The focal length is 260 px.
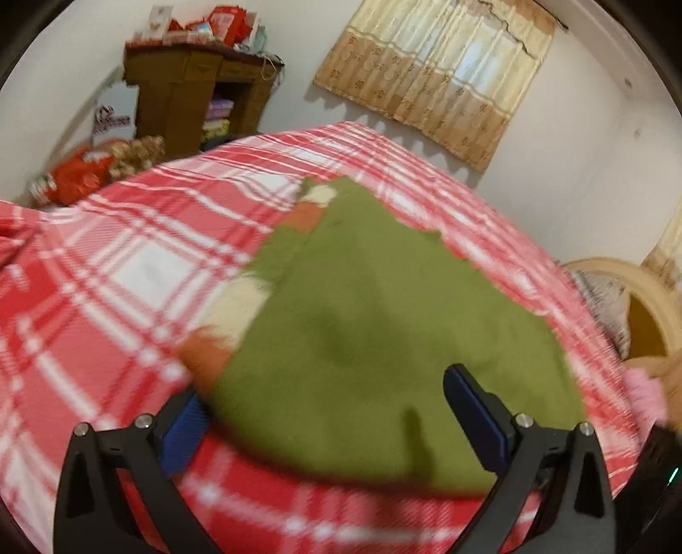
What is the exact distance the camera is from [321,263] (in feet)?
0.469

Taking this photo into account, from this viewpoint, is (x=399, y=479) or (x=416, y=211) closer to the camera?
(x=399, y=479)

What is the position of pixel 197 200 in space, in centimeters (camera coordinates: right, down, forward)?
(-10.1, -6.7, 16.9)

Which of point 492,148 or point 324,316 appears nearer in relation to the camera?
point 324,316

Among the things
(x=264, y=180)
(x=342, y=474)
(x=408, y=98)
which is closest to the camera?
(x=342, y=474)

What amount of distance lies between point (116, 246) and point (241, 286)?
3.43 inches

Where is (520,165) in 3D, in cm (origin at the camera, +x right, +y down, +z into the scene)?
(144.0, -95.4, 144.8)

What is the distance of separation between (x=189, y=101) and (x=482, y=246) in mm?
1401

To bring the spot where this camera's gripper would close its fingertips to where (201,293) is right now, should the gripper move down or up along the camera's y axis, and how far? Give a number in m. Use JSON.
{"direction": "up", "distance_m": 0.033}

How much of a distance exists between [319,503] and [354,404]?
46 millimetres

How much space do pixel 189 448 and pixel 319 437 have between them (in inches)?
1.93

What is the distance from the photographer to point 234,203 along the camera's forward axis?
184mm

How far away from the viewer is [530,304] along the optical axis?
352 millimetres

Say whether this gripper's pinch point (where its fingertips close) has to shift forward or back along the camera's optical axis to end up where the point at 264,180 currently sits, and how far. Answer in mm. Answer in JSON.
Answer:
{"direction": "forward", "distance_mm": 98}

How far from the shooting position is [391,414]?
107mm

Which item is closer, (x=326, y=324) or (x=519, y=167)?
(x=326, y=324)

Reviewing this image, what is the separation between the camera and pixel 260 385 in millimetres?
91

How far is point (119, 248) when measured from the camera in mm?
114

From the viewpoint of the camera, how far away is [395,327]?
13.5 cm

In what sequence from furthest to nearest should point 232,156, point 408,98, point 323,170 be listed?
1. point 408,98
2. point 323,170
3. point 232,156

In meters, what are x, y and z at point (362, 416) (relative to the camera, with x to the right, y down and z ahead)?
(0.013, 0.054, 0.101)

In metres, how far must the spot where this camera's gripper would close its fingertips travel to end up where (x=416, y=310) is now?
0.058

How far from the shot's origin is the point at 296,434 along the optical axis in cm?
8.6

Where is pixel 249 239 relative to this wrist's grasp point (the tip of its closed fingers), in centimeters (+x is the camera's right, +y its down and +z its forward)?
(-5.4, -6.7, 3.2)

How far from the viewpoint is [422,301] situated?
0.160m

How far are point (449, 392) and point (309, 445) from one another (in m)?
0.063

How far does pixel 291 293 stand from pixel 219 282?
0.041m
